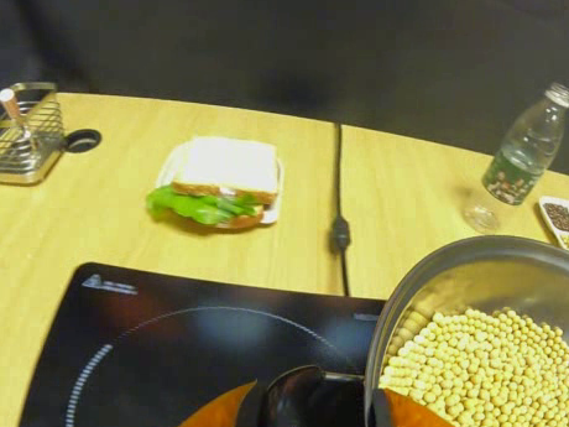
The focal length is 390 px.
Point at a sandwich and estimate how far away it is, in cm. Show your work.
Location: (220, 191)
Opposite edges: (172, 176), (277, 189)
Apparent span = √((277 − 172)² + (189 − 176)²) = 106 px
True span ≈ 10.5 cm
Depth = focal length × true span ÷ apparent span = 390 × 10.5 ÷ 106 = 38.6 cm
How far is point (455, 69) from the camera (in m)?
0.525
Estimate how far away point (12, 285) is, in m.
0.282
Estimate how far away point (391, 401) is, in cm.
12.4
